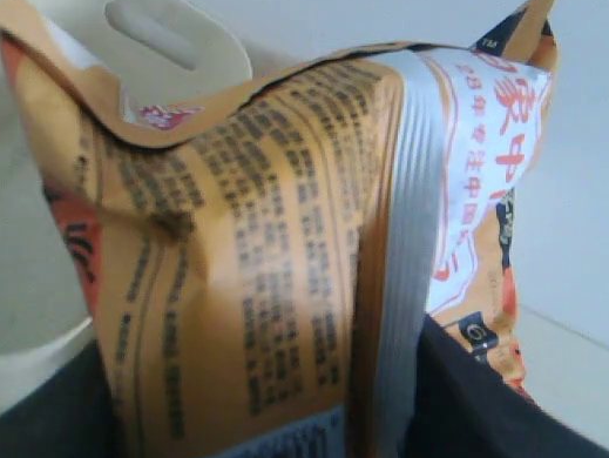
- Which is the far one, the spot at (143, 429) or the spot at (577, 250)?
- the spot at (577, 250)
- What's the camera's distance to the spot at (541, 230), in centimetres?
- 43.3 cm
- Depth estimate for the spot at (549, 183), please. Measure in centimetres.
- 39.5 cm
- For this image, determine the depth of the spot at (572, 301). Measure in centimetres.
- 48.7 cm
- How far does the spot at (117, 25) lie from the point of view of this shot, in centimetres?
- 39.5 cm
- The spot at (151, 449) is how far from the camera, in centimetres?
- 8.3 cm
- Distance from the spot at (549, 183) to the spot at (151, 449), in centimetres?
- 36.8 cm
